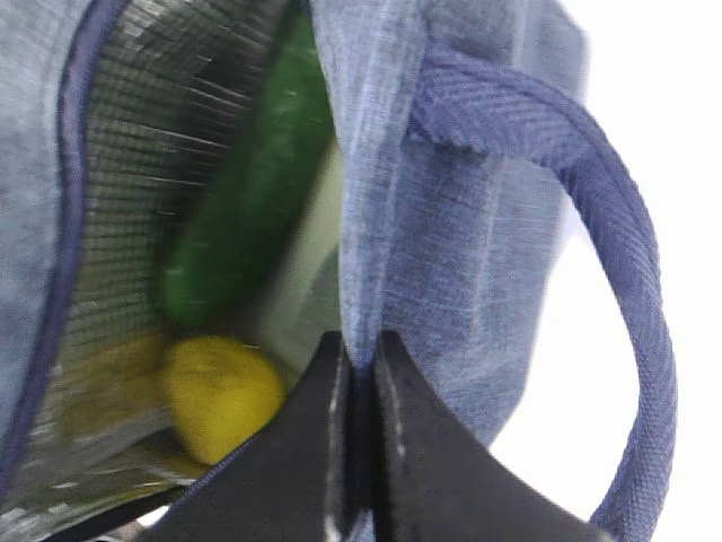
Point x=285, y=507 is at a depth of 6.1 cm.
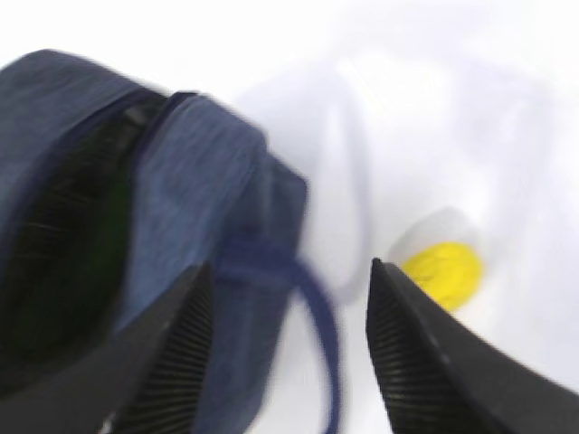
The lemon at x=442, y=271 is at a depth of 30.8 cm.
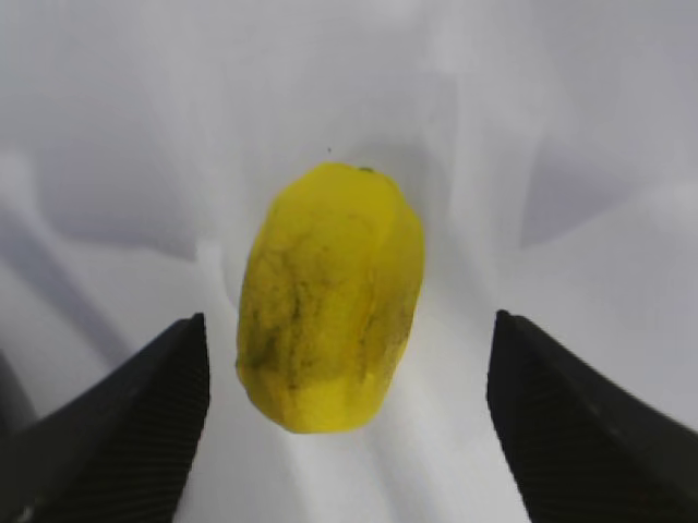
The lemon at x=329, y=298 is at a depth of 11.4 cm.
